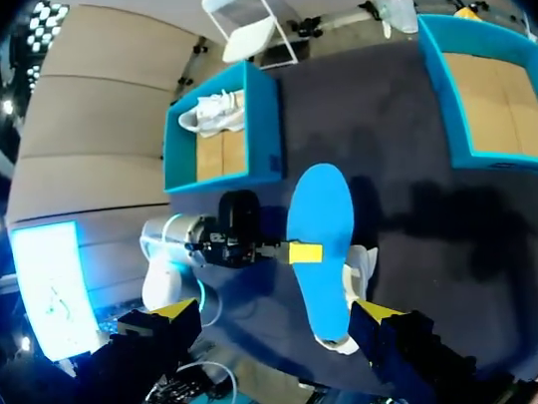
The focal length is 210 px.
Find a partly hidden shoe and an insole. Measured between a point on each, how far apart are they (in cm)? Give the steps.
Partly hidden shoe: at (361, 270), depth ≈ 36.0 cm
Insole: at (321, 221), depth ≈ 26.0 cm
Difference across the image ≈ 13.4 cm
Depth difference = 36.0 - 26.0 = 10.0 cm
Distance = √(difference across the image² + depth difference²) = √(13.4² + 10.0²) = 16.7 cm
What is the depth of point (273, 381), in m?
1.714
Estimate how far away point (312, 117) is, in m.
0.464
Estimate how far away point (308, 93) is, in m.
0.458
